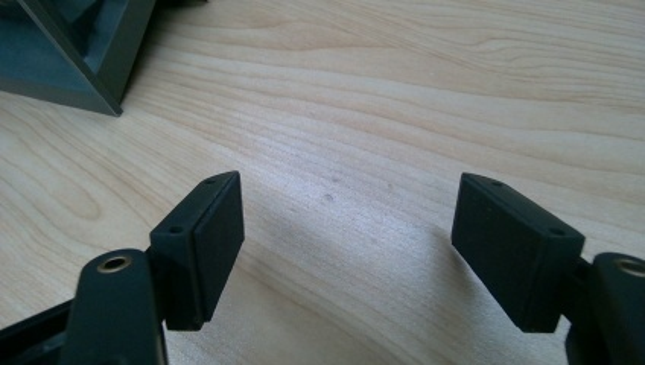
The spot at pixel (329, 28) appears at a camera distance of 17.1 cm.
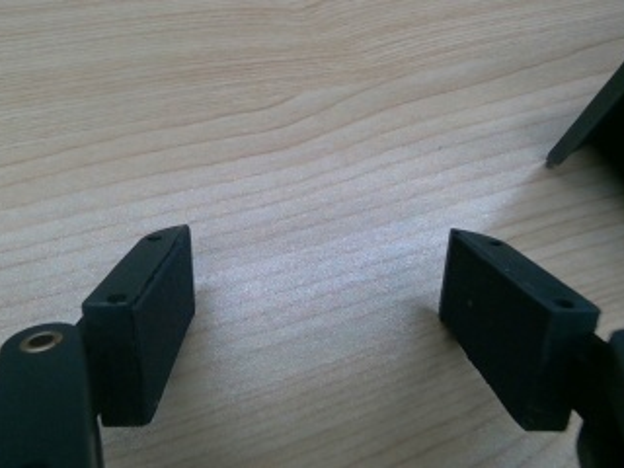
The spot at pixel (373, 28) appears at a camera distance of 16.8 cm.
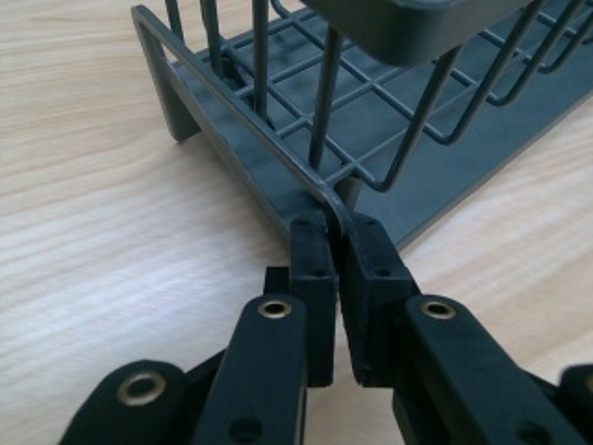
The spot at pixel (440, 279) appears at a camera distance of 14.5 cm.
